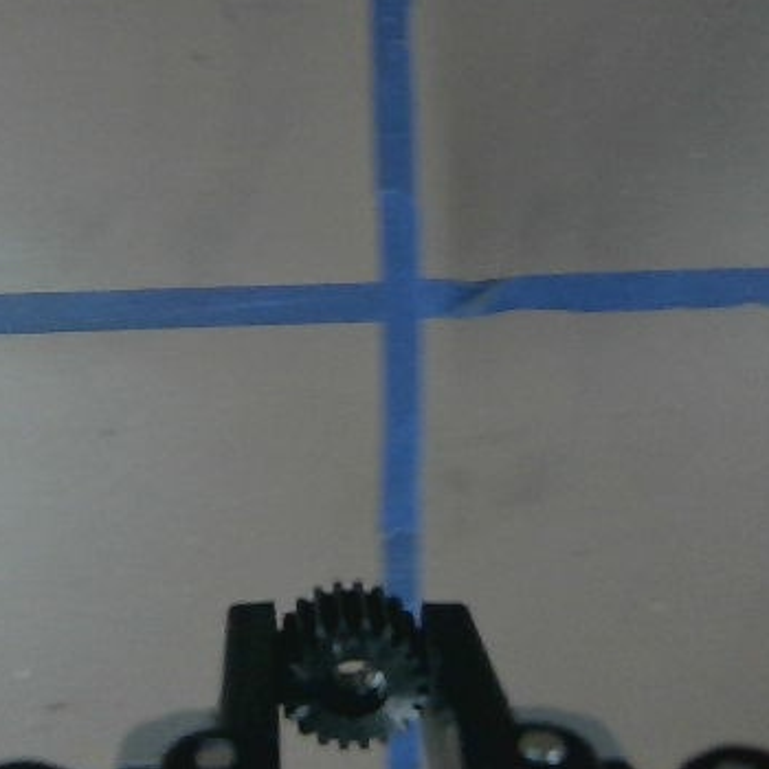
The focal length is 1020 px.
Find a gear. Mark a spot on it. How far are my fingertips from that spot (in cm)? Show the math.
Where the fingertips would meet: at (347, 666), depth ~ 16.0 cm
Gear: at (352, 649), depth ~ 14.0 cm
Ahead = object depth - fingertip depth = 14.0 - 16.0 = -2.0 cm
Right of the fingertips ~ -0.1 cm
Down from the fingertips ~ -1.0 cm
Distance = sqrt(ahead**2 + right**2 + down**2) = sqrt((-2.0)**2 + (-0.1)**2 + (-1.0)**2) = 2.2 cm
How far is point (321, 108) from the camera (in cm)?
23.6
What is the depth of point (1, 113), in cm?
23.2
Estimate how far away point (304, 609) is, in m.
0.15
